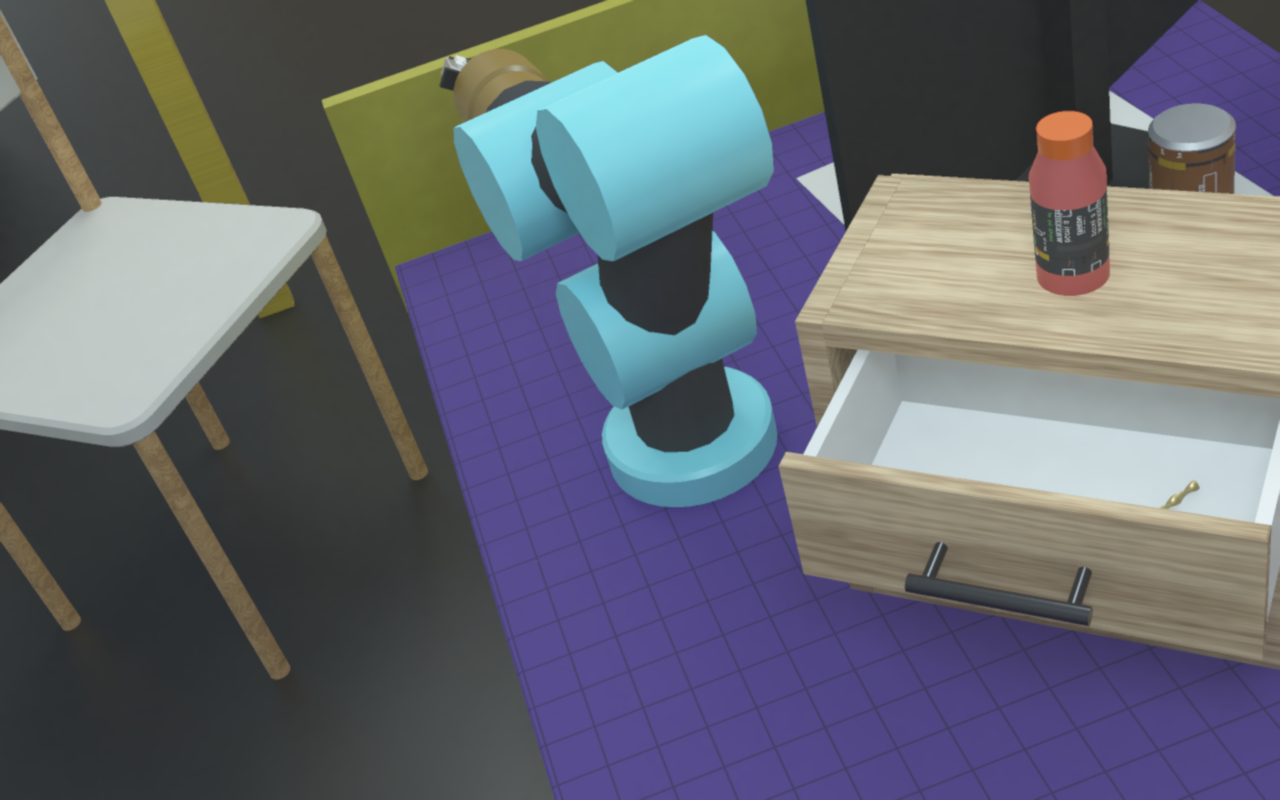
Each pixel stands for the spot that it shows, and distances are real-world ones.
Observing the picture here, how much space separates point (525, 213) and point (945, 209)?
0.931 ft

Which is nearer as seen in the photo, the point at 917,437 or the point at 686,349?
the point at 917,437

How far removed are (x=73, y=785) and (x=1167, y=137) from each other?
1.543 m

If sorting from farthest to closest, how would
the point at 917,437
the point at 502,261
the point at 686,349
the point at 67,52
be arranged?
1. the point at 67,52
2. the point at 502,261
3. the point at 686,349
4. the point at 917,437

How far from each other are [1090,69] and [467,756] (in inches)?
42.77

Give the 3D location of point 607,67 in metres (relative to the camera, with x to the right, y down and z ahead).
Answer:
(-0.023, -0.236, 1.097)

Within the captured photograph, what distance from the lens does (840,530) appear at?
35.69 inches

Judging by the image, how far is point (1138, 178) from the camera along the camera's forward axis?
1.382 meters

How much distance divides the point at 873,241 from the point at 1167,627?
307mm

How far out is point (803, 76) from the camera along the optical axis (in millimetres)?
1686

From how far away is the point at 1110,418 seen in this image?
3.206 feet

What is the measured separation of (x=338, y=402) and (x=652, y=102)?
1.623 meters

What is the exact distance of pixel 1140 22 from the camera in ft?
4.573

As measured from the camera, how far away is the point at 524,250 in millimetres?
1089

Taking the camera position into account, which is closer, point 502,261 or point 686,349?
point 686,349

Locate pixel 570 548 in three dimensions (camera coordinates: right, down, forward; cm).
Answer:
(-5.4, 11.6, 120.7)

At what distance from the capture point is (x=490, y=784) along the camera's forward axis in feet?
6.020

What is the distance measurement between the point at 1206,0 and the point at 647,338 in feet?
6.825

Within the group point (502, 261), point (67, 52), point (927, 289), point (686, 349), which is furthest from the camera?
point (67, 52)

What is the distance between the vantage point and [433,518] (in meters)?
2.215

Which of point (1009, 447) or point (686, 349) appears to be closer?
point (1009, 447)

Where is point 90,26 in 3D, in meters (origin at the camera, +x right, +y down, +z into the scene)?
(-1.394, -0.948, 3.928)

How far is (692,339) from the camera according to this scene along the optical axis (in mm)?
1131
